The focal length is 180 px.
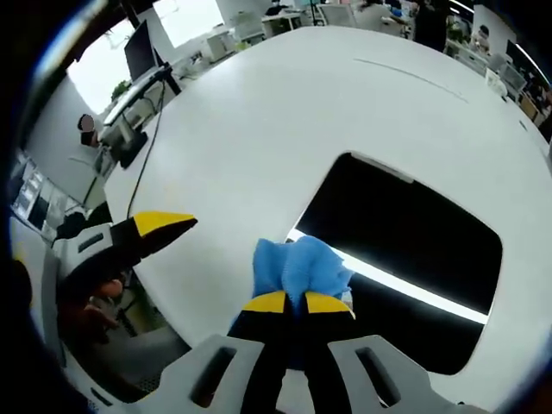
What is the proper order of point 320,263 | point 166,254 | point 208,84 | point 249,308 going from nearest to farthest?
point 249,308 → point 320,263 → point 166,254 → point 208,84

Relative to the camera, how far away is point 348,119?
20.1 cm

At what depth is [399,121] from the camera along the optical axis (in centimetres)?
18.7

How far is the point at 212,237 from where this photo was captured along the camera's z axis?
0.169 m

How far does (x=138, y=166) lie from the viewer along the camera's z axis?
271mm

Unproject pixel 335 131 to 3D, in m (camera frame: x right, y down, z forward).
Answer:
(0.056, -0.093, 0.195)

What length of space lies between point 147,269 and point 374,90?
423 millimetres

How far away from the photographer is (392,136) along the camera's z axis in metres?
0.178

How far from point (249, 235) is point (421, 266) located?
0.154m

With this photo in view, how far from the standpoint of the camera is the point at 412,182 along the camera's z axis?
0.145 metres

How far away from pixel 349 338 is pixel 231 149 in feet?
0.744

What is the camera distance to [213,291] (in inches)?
5.73

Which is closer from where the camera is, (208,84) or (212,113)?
(212,113)

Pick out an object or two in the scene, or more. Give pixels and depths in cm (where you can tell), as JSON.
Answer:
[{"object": "dark mirror", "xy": [414, 250]}, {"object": "blue cloth", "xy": [297, 266], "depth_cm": 10.9}]

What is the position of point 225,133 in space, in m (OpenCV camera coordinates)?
(-0.089, -0.111, 0.235)

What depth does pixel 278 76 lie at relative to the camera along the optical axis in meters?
0.292

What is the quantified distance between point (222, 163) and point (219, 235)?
9.3cm

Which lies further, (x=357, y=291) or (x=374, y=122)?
(x=374, y=122)
